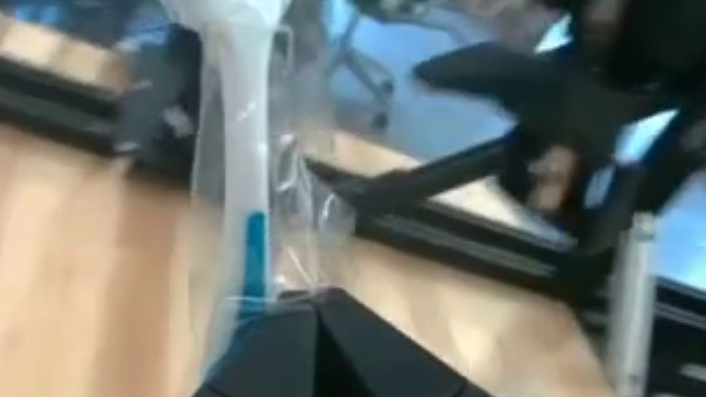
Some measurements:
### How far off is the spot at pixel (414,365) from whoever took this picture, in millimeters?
81 millimeters

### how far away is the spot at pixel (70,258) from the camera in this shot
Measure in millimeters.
453 millimeters

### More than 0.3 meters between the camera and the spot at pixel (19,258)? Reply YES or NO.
YES

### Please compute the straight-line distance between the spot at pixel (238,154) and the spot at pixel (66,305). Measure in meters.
0.362 meters

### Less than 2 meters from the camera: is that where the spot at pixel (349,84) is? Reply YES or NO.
NO

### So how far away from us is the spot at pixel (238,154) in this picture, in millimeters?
100 millimeters

